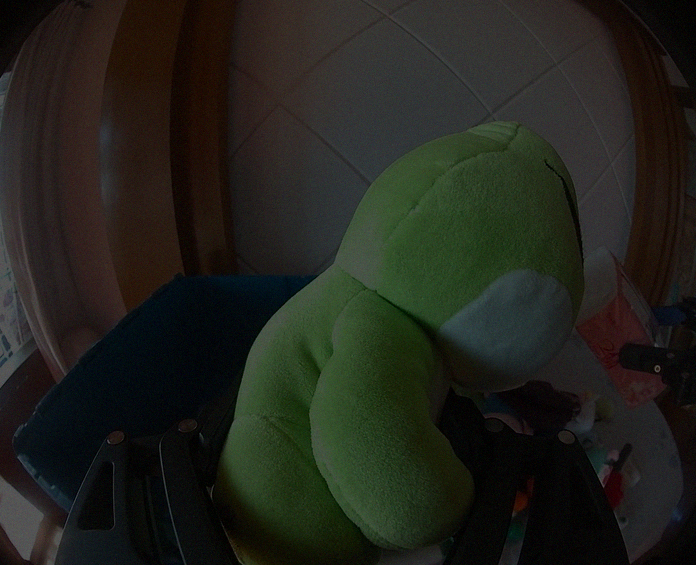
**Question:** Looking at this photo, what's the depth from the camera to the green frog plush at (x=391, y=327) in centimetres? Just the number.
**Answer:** 7.4

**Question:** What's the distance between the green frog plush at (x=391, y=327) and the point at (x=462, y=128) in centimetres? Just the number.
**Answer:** 76.3

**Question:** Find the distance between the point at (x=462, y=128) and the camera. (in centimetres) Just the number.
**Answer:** 61.5

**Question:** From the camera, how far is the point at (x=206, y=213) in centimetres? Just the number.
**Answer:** 61.1

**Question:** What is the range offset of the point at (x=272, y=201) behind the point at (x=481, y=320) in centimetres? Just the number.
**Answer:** 63.1

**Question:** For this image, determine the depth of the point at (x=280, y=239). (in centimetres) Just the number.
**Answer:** 74.8

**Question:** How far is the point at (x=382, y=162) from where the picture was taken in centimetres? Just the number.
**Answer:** 66.4

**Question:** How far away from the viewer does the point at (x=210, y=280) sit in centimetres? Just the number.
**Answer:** 57.8

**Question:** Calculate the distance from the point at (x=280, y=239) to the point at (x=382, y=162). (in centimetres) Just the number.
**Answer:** 35.4

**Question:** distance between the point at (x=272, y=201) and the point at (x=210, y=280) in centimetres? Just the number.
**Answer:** 27.7

